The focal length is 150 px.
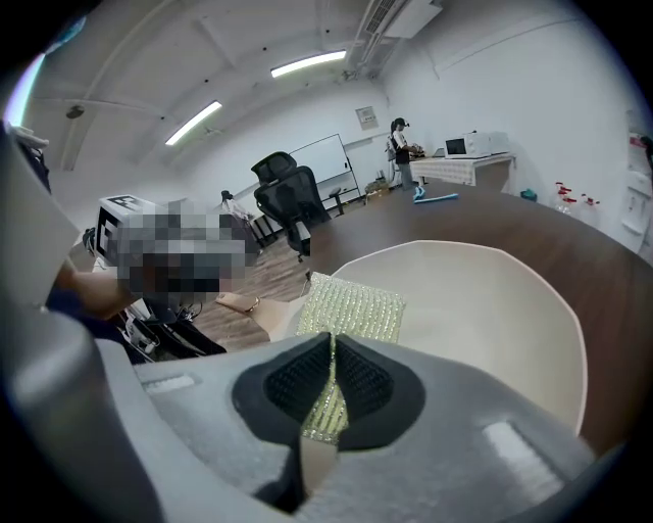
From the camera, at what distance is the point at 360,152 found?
354.2cm

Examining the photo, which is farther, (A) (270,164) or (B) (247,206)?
(B) (247,206)

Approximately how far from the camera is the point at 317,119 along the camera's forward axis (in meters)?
3.079

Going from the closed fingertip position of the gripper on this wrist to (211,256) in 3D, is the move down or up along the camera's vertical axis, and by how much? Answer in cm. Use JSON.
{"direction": "up", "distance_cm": 5.4}

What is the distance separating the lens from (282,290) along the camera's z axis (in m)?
1.891

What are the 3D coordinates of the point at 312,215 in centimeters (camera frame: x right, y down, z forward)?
(-14.3, -36.8, 130.0)

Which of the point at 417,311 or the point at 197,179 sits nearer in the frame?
the point at 417,311

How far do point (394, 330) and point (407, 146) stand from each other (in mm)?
3602

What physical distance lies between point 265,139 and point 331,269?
170.53 inches

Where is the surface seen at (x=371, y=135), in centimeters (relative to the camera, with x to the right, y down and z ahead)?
(110.6, -319.3, 336.0)

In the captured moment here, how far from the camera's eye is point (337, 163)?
345.6 centimetres

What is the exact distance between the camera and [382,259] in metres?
0.250

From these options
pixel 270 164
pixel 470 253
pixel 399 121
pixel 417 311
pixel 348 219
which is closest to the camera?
pixel 470 253

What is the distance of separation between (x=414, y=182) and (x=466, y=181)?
1.905 meters

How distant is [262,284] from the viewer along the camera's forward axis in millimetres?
2201

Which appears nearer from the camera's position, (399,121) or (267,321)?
(267,321)

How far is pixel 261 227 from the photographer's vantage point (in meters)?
3.787

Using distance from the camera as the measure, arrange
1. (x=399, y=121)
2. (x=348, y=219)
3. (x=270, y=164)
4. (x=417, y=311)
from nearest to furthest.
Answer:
(x=417, y=311)
(x=348, y=219)
(x=270, y=164)
(x=399, y=121)

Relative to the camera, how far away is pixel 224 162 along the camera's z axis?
10.592ft

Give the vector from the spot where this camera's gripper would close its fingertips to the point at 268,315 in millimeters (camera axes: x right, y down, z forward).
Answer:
(-86, 34, 114)

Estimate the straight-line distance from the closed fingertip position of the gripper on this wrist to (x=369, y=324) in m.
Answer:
0.046

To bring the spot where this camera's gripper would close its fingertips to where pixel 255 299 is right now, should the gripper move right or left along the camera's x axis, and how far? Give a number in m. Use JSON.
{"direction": "left", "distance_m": 0.120}

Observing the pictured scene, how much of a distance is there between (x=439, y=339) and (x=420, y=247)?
0.467 ft

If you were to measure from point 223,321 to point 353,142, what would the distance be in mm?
4610

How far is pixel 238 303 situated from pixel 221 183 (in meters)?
4.636

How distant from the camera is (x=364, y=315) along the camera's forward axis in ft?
0.422

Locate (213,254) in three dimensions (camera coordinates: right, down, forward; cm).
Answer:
(-11.7, -0.3, 13.6)
